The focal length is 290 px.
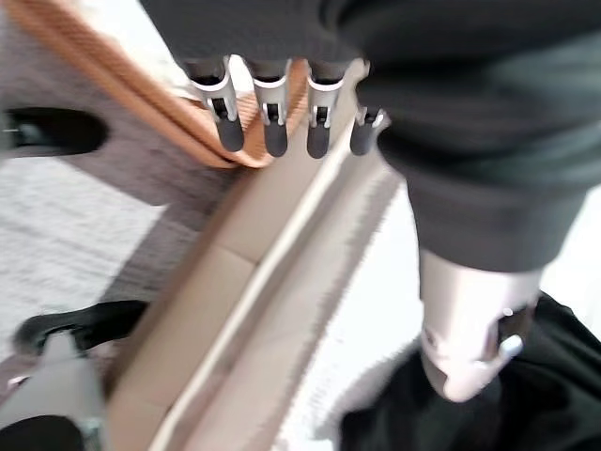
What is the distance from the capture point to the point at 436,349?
0.503ft

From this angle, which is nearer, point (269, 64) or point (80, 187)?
point (269, 64)

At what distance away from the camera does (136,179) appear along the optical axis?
536mm

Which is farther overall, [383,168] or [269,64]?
[383,168]

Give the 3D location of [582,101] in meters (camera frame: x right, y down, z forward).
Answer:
(0.059, -0.030, 0.062)

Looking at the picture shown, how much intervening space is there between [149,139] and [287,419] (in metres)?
0.511

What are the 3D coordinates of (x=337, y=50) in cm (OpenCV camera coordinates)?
(0.8, -5.5, 8.4)

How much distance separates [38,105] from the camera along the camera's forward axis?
44.5 centimetres

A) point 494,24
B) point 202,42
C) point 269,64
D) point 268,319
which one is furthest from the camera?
point 268,319

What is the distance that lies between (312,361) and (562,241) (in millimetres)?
291

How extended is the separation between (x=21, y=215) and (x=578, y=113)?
25.59 inches

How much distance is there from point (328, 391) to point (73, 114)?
55.2 centimetres

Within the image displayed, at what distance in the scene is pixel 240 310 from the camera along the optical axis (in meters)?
0.412

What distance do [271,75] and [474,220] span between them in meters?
0.108

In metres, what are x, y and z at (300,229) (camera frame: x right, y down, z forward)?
(-0.012, -0.017, 0.435)

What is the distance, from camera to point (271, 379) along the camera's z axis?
1.151ft

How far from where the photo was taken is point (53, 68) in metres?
0.446

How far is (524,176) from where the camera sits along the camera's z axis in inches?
2.99

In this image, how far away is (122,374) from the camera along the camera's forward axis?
15.23 inches

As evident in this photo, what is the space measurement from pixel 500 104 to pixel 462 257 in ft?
0.183

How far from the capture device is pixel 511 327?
5.10 inches

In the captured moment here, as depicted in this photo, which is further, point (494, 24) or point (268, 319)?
point (268, 319)

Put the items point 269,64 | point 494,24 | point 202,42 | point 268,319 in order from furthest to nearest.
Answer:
point 268,319
point 269,64
point 202,42
point 494,24
